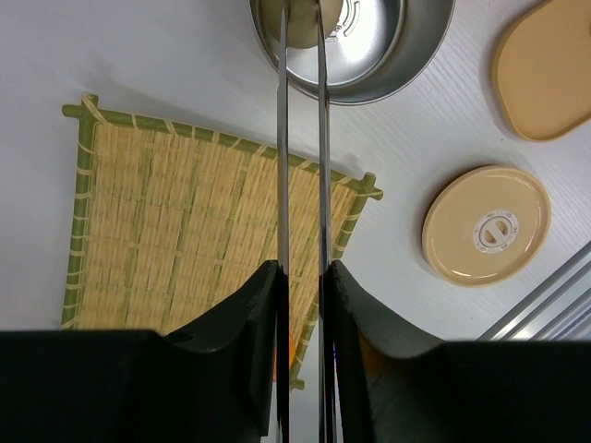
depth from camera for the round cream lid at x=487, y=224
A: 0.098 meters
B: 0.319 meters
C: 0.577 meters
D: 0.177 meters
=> B: 0.319 meters
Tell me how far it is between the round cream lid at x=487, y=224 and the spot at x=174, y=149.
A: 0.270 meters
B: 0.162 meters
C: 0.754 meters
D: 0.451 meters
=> A: 0.270 meters
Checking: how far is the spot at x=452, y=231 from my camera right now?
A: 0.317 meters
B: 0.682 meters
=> A: 0.317 meters
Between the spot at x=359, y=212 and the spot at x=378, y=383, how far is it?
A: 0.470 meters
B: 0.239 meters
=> B: 0.239 meters
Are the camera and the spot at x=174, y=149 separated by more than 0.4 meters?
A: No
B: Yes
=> A: No
